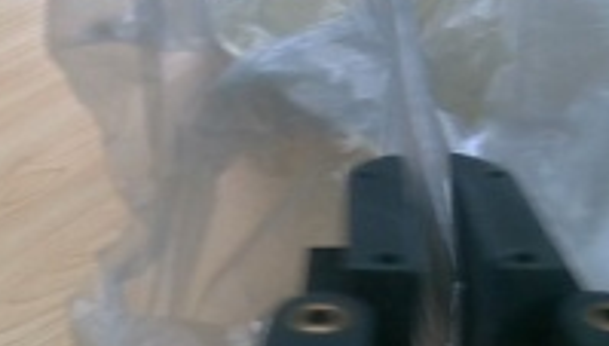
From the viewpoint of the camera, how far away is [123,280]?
11.14 inches

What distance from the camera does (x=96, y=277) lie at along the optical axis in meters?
0.290

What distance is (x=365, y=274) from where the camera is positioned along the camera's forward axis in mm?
77

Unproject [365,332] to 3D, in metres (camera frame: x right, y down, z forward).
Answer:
(0.006, 0.016, 0.067)

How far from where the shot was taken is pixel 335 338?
66 mm

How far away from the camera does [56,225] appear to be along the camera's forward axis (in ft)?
1.021

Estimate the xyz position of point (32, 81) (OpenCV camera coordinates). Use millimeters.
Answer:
(-150, -51, 381)

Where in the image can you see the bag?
[561, 38]

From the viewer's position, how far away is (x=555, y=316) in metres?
0.070

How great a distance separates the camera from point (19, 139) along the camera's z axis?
0.350 m

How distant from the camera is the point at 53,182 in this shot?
0.329 meters
